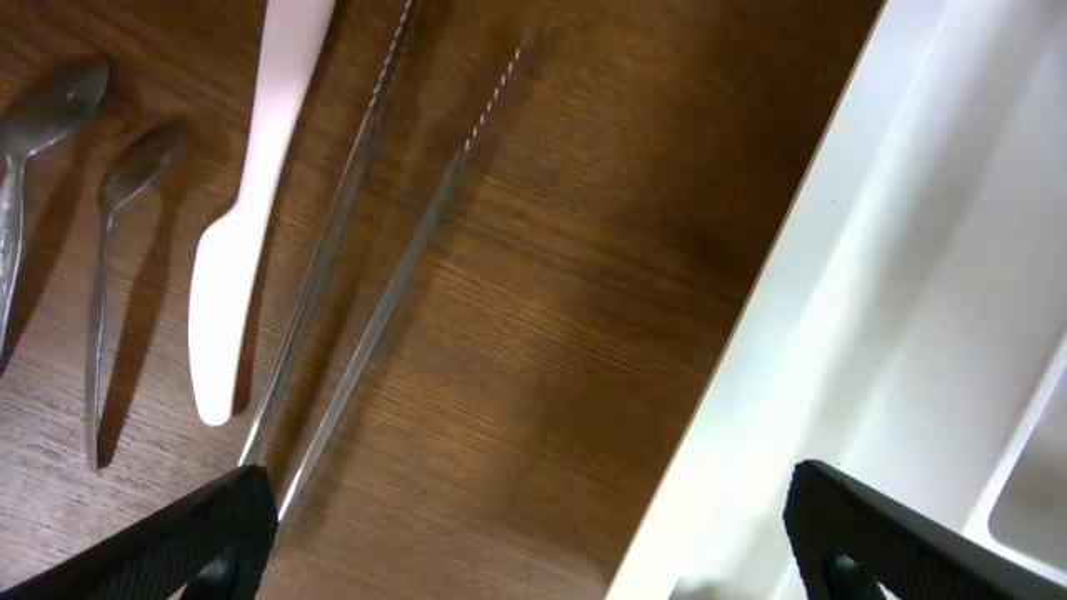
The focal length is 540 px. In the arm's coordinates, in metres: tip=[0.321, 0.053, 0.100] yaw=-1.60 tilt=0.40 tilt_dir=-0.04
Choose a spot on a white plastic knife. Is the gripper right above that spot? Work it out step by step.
White plastic knife: at (217, 350)
Going straight down, the gripper lands at: (531, 374)
Error right in the image ≈ -0.115 m
Error up in the image ≈ 0.008 m
Image right, in the arm's axes = (cos(yaw), sin(yaw)) = (cos(-1.60), sin(-1.60)) = (-0.029, -1.000)
Image up, in the arm's axes = (-sin(yaw), cos(yaw)) = (1.000, -0.029)
Move = error right × image right + error up × image up = -0.115 × (-0.029, -1.000) + 0.008 × (1.000, -0.029) = (0.011, 0.115) m
Goal = tip + move = (0.321, 0.053) + (0.011, 0.115) = (0.332, 0.168) m
Length of the move = √(0.011² + 0.115²) = 0.116 m
Lined up (within 0.02 m)? 0.116 ≥ 0.02, so no
